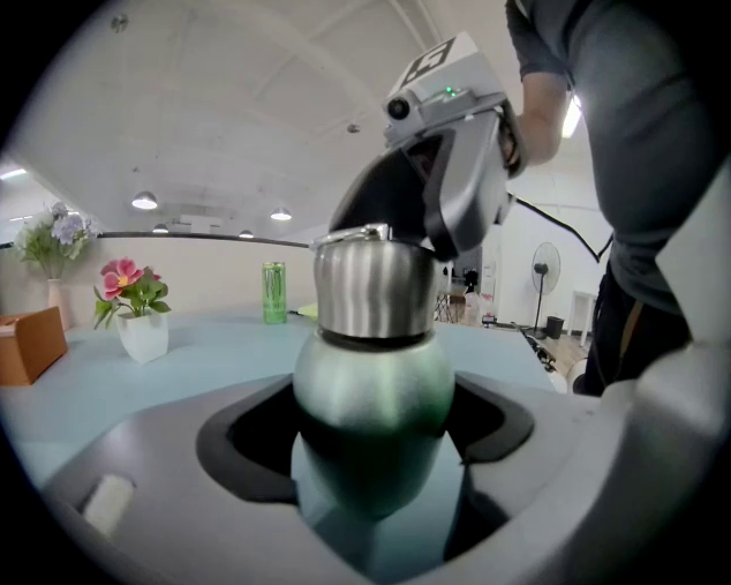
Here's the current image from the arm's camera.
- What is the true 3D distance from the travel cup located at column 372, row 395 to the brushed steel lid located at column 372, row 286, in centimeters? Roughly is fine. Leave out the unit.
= 4
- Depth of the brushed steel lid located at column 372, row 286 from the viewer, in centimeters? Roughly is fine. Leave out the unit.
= 6
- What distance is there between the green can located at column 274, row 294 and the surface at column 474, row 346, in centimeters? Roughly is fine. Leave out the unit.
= 44
